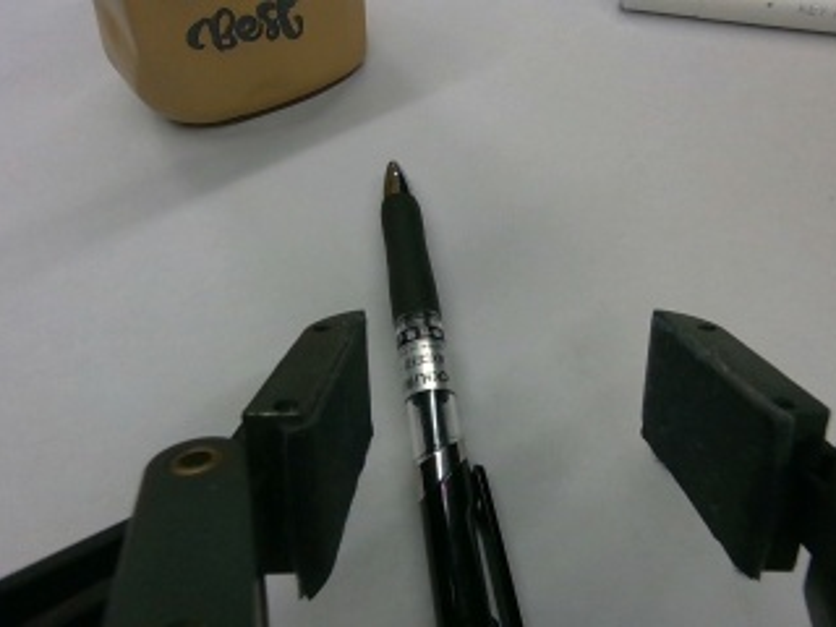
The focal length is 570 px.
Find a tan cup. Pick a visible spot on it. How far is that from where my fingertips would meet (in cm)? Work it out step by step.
Where the fingertips would meet: pixel (512, 351), depth ≈ 11.4 cm
Tan cup: pixel (220, 58), depth ≈ 16.4 cm
Forward = object depth − fingertip depth = 16.4 − 11.4 = 5.0 cm
Right of the fingertips ≈ -8.1 cm
Down from the fingertips ≈ -8.2 cm
Straight-line distance = √(forward² + right² + down²) = √(5.0² + (-8.1)² + (-8.2)²) = 12.6 cm
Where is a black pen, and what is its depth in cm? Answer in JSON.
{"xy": [458, 513], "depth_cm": 11.7}
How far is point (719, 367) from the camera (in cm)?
7.9
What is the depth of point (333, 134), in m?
0.184
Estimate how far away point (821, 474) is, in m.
0.068
